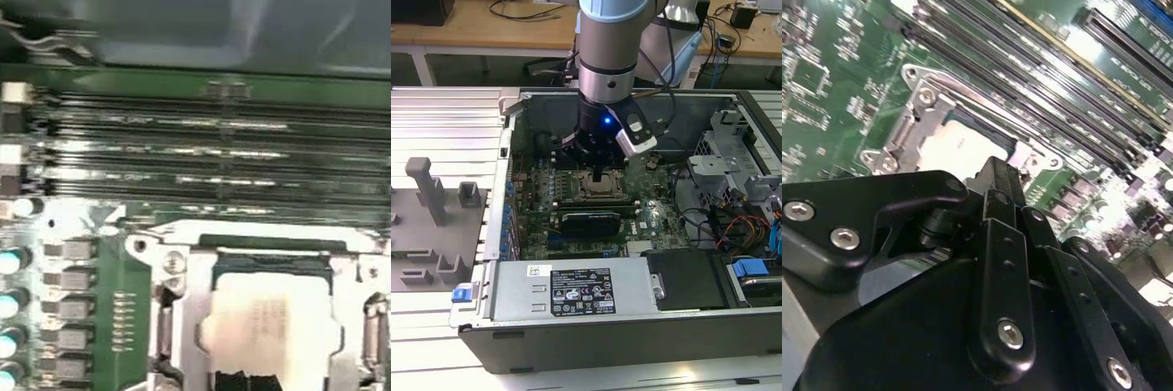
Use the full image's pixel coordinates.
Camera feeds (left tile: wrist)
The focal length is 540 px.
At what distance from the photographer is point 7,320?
0.656ft

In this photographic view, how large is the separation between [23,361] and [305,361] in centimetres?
10.2

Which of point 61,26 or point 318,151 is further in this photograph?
point 318,151

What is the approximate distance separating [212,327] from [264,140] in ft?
0.226

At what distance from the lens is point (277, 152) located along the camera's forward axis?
19.5cm

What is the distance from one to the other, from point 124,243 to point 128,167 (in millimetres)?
27

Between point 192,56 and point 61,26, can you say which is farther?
point 192,56

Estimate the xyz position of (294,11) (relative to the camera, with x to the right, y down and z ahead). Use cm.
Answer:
(2.5, -4.6, 13.5)

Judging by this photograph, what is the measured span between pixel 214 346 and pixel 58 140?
91 millimetres

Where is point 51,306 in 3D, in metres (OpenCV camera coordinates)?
(-0.052, 0.040, 0.199)

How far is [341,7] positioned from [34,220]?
5.08 inches

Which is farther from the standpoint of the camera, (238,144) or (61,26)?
(238,144)

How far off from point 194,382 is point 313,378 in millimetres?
42

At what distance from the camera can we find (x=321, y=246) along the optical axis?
0.634 ft

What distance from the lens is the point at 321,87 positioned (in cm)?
19.5

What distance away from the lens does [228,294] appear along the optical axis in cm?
19.0

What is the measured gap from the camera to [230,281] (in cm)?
19.0

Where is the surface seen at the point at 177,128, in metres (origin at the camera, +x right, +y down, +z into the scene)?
(-0.006, -0.024, 0.197)

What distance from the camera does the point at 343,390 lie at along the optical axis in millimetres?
191

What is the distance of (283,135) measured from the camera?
19.5 cm

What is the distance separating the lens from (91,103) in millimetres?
197
